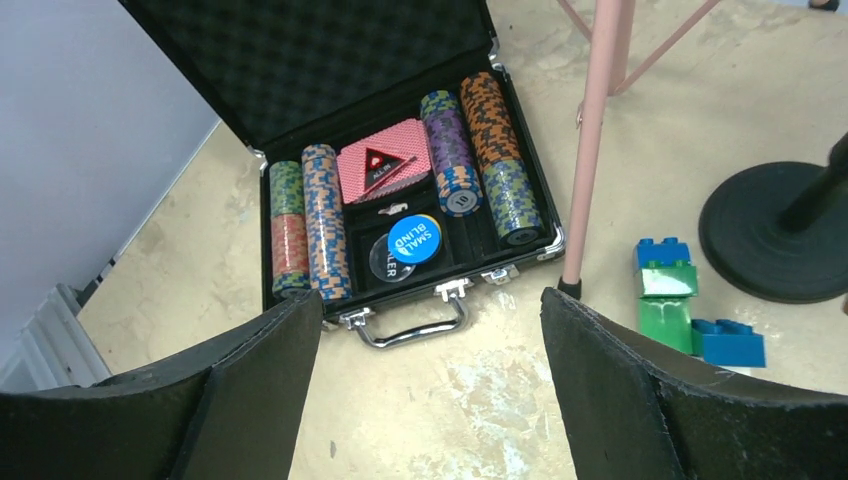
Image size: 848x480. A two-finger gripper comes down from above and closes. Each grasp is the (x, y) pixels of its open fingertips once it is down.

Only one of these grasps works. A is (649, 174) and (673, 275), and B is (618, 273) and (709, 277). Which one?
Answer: B

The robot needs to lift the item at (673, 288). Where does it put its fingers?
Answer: [[620, 272], [705, 269]]

